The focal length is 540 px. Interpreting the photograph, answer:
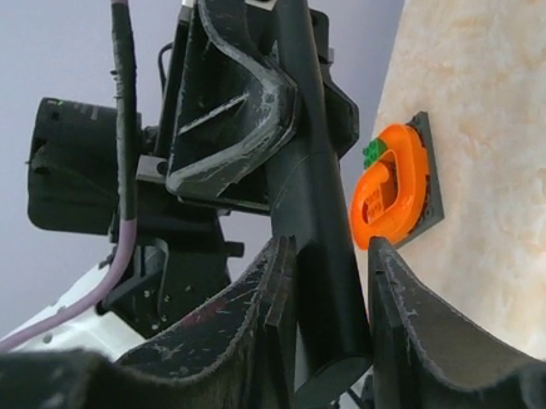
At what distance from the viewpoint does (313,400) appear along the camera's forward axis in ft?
0.452

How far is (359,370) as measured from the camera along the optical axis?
0.431 feet

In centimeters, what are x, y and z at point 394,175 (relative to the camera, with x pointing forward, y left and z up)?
(59.2, -13.6, 3.3)

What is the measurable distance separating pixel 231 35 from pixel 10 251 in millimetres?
558

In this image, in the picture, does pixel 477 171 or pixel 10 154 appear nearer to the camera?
pixel 477 171

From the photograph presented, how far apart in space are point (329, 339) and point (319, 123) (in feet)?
0.229

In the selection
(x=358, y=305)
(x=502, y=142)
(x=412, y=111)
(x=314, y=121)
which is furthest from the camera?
(x=412, y=111)

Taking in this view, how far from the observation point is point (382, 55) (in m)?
0.730

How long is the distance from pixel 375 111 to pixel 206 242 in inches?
18.87

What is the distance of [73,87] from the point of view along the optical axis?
647mm

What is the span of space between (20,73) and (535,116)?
54.0 cm

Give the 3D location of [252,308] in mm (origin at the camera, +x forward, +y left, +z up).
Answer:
(94, 3, -17)

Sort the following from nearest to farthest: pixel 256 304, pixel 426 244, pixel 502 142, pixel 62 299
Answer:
pixel 256 304 → pixel 62 299 → pixel 502 142 → pixel 426 244

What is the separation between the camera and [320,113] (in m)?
0.171

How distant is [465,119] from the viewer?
512 mm

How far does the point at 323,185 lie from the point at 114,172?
18.0 centimetres

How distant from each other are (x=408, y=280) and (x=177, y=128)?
0.147 meters

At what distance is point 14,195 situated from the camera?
661 mm

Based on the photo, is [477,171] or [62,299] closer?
[62,299]

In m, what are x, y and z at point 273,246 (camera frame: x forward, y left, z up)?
(0.132, 0.000, -0.010)

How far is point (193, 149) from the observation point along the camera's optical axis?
22.6cm

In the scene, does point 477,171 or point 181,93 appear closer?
point 181,93

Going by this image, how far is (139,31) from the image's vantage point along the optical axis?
65.1 centimetres
